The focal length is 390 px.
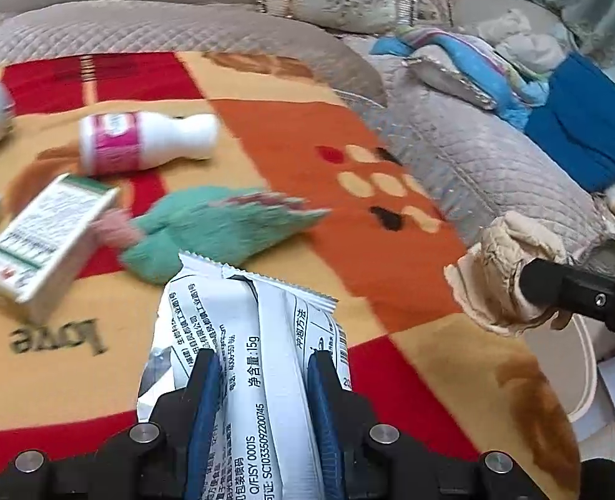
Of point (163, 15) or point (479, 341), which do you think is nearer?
point (479, 341)

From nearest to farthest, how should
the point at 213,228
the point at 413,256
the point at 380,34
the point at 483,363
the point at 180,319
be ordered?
the point at 180,319 → the point at 213,228 → the point at 483,363 → the point at 413,256 → the point at 380,34

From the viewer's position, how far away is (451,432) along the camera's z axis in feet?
0.671

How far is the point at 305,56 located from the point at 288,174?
89.0 cm

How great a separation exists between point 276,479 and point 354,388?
13.2 cm

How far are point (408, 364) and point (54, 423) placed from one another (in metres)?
0.207

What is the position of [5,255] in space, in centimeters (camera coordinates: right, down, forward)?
(-17.1, 0.1, 17.0)

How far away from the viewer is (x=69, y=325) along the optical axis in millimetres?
184

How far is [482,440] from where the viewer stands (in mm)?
205

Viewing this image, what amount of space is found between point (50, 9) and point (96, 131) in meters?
1.228

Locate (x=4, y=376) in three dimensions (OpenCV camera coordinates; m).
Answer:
(-0.159, 0.066, 0.149)

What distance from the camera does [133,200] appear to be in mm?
265

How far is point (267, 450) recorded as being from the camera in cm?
8.9

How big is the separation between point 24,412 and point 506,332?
236 mm

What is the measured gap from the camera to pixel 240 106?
41.1cm

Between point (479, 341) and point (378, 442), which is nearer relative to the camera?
point (378, 442)

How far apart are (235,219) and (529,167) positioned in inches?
35.04

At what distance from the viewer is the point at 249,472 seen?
0.085 metres

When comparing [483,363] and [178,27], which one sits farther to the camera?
[178,27]

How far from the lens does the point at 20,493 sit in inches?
1.81

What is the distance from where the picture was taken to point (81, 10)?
93.5cm

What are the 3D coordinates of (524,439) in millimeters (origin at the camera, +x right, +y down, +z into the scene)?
(155, 126, 212)

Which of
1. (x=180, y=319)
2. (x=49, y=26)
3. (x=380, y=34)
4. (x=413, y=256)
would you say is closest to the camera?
(x=180, y=319)
